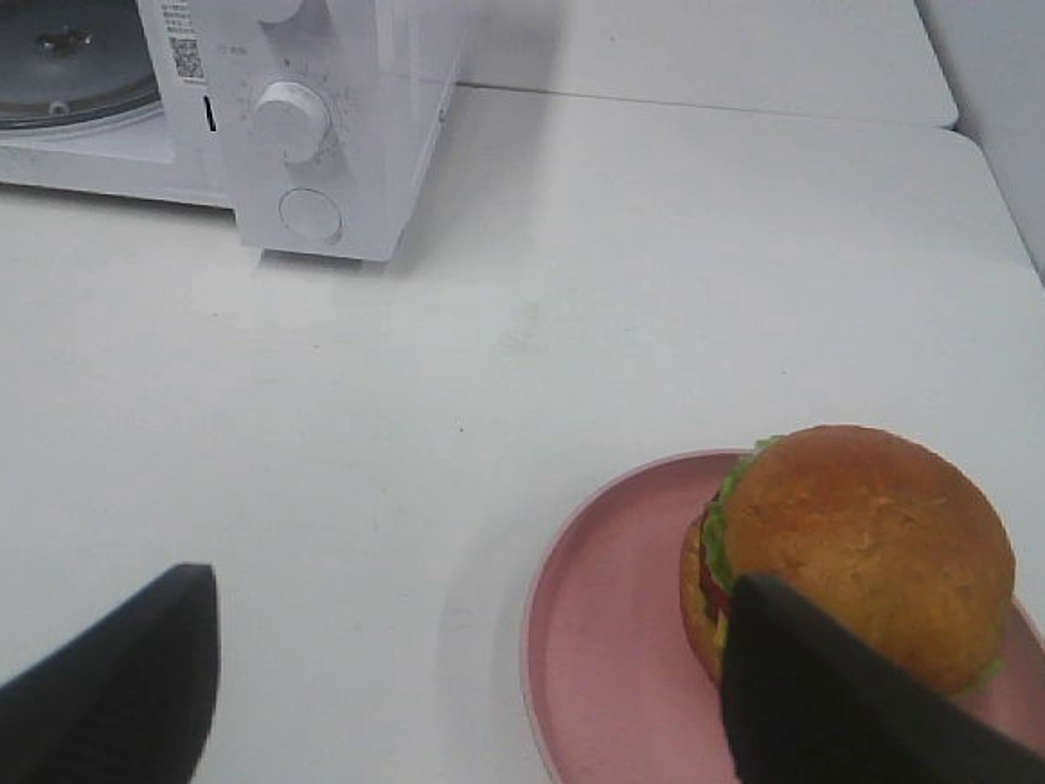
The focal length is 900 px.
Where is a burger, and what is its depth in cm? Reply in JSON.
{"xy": [849, 560], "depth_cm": 28.5}
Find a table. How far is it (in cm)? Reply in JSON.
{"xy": [446, 398], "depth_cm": 47.9}
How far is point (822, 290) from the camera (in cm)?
54.6
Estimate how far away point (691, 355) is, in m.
0.51
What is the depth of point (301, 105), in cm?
44.9
